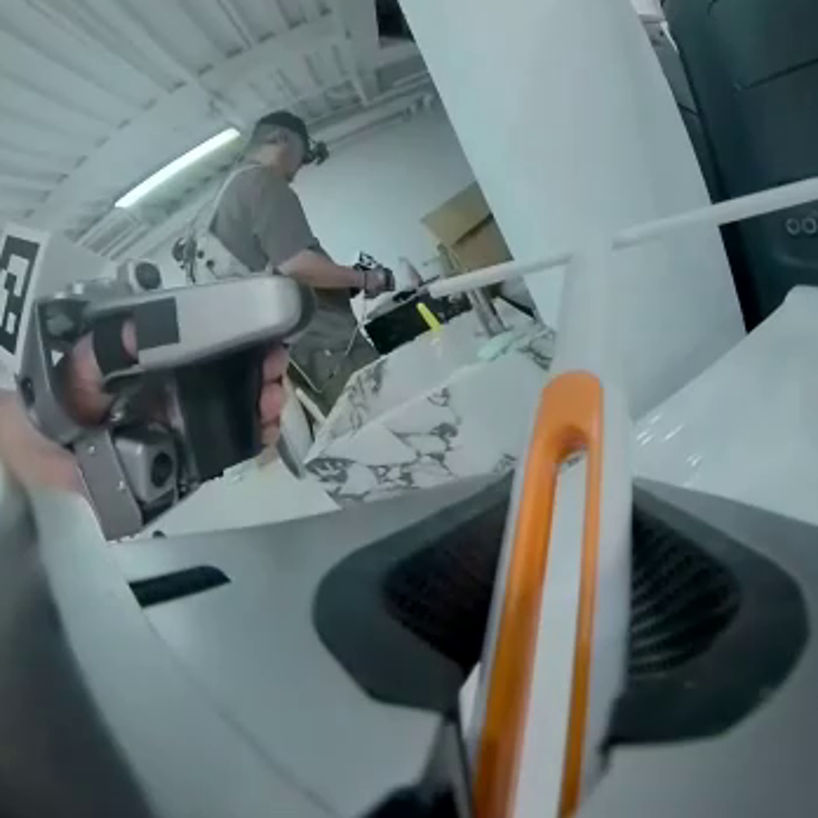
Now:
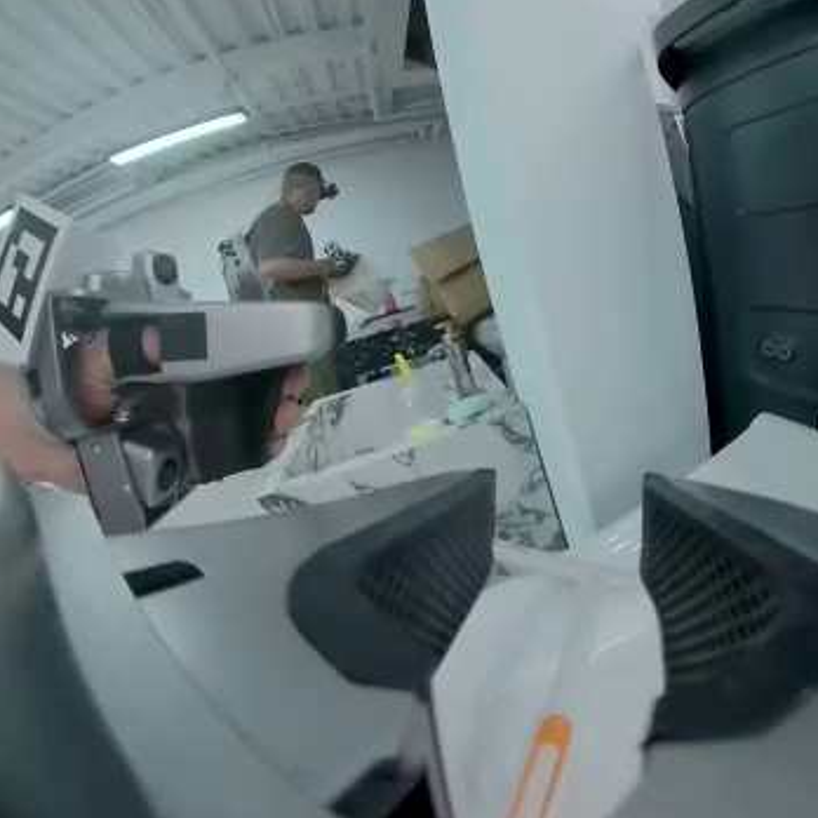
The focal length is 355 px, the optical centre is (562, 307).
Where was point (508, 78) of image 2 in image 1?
out of view
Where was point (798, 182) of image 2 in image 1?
[789, 41]
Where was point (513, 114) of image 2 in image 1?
[482, 23]
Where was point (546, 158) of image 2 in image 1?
[524, 60]
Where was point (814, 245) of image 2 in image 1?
out of view
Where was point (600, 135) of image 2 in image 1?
[576, 30]
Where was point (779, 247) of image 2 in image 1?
[784, 115]
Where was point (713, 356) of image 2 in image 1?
[737, 248]
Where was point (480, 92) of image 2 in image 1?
[447, 11]
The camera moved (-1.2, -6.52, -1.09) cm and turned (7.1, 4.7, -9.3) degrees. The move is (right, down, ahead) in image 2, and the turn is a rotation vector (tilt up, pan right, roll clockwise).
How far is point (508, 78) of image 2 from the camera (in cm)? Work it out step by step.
Match in image 1: out of view, so can't triangulate
Estimated depth ≈ 35.4 cm
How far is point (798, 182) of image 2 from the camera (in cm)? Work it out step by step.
Match in image 1: (789, 41)
Lens distortion: too large to triangulate
Estimated depth ≈ 37.0 cm
